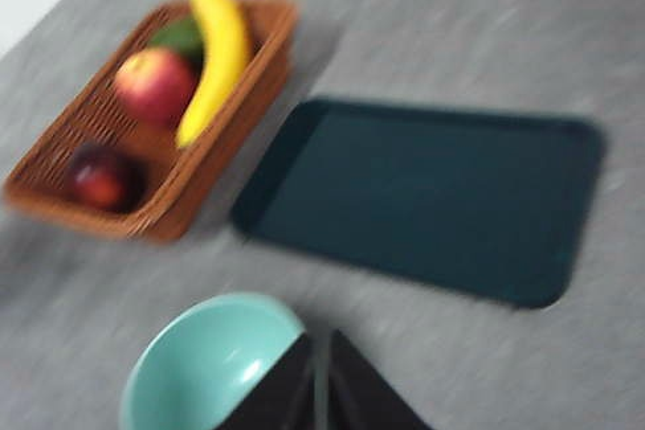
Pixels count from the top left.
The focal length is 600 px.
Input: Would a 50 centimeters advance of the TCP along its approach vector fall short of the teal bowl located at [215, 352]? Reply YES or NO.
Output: NO
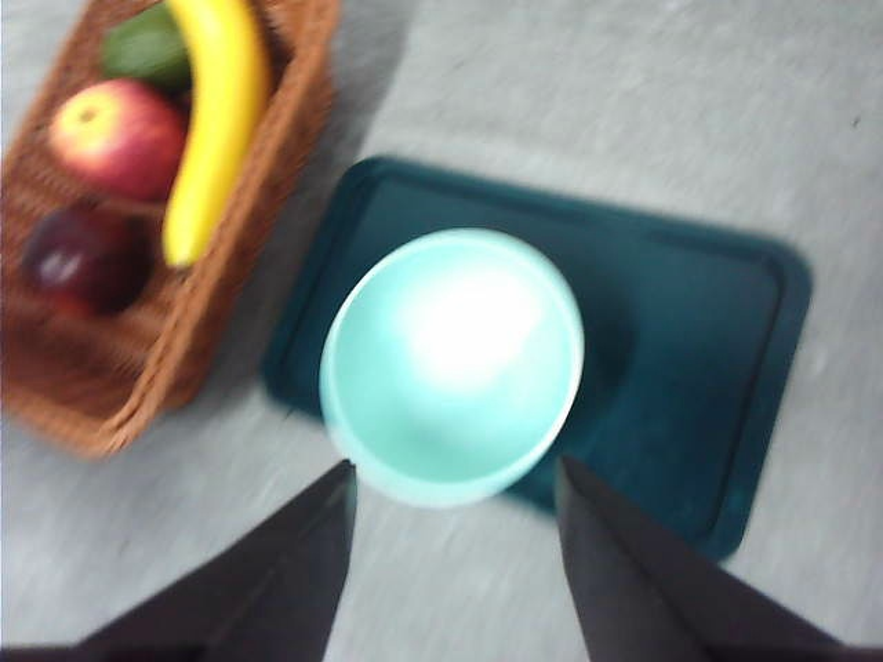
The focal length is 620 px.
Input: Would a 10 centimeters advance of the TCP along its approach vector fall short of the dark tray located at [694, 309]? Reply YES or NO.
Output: YES
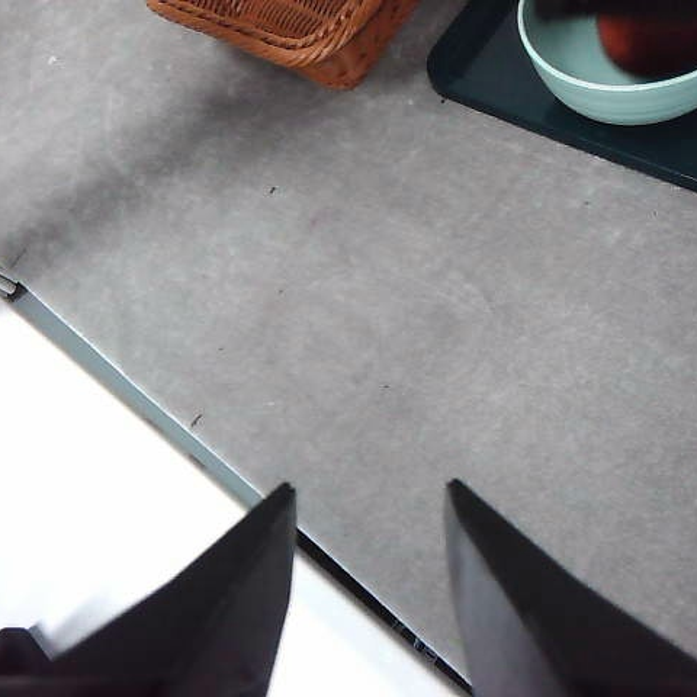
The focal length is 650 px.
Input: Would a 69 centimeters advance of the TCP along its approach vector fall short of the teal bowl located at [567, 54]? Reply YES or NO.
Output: NO
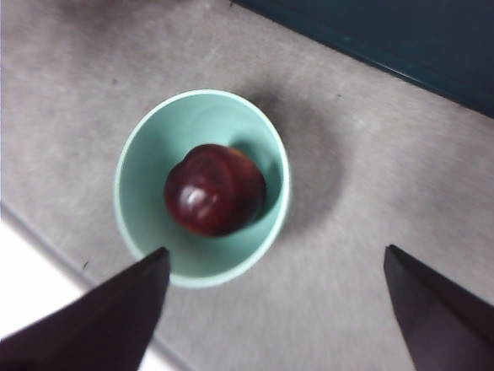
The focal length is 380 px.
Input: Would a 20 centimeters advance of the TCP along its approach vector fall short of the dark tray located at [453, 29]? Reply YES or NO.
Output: NO
